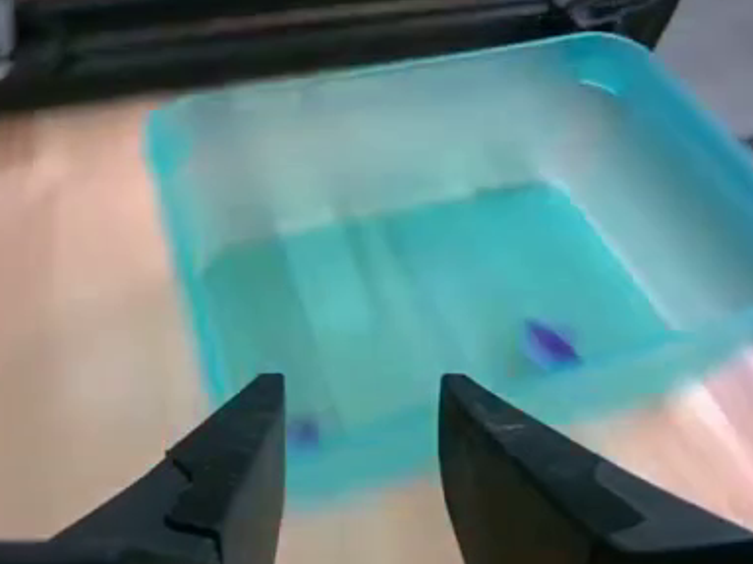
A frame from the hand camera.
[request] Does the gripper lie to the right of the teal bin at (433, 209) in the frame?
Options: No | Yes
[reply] No
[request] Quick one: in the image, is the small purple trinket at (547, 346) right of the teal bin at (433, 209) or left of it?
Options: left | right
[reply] right
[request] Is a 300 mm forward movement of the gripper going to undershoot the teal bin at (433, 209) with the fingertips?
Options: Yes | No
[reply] No
